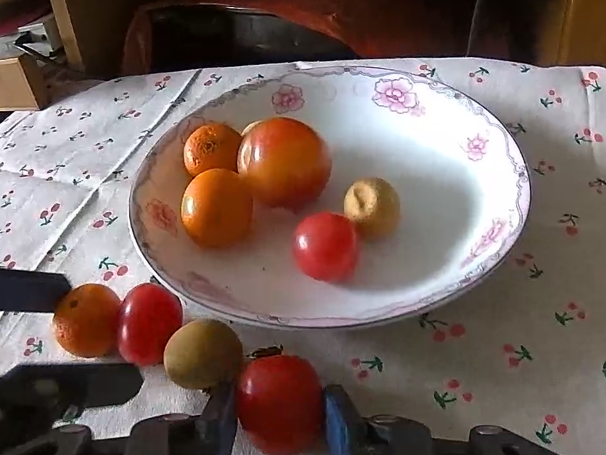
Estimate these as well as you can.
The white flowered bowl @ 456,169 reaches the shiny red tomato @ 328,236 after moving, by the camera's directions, 6.9 cm left, 3.8 cm down and 3.7 cm back.
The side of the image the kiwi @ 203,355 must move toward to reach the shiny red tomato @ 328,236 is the right.
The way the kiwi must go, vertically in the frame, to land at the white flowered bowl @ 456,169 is up.
